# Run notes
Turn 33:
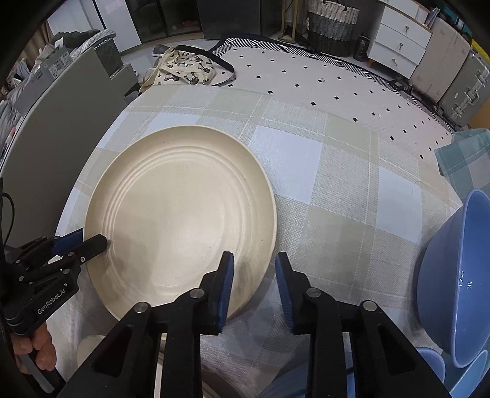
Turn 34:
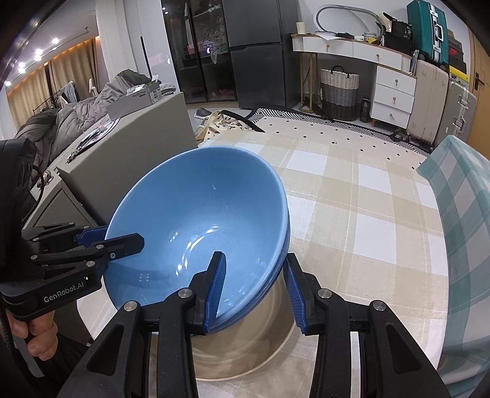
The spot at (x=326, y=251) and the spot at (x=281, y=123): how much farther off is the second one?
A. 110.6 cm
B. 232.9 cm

A

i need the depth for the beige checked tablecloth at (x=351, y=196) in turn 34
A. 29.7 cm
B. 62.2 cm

A

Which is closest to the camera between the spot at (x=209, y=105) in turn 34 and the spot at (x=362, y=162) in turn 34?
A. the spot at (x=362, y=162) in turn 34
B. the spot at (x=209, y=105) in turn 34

A

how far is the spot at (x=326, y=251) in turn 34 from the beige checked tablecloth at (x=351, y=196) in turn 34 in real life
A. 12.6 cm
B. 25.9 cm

A

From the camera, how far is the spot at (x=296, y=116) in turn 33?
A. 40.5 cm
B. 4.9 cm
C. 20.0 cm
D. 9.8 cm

C

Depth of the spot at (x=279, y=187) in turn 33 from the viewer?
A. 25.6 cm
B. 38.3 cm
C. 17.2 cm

C

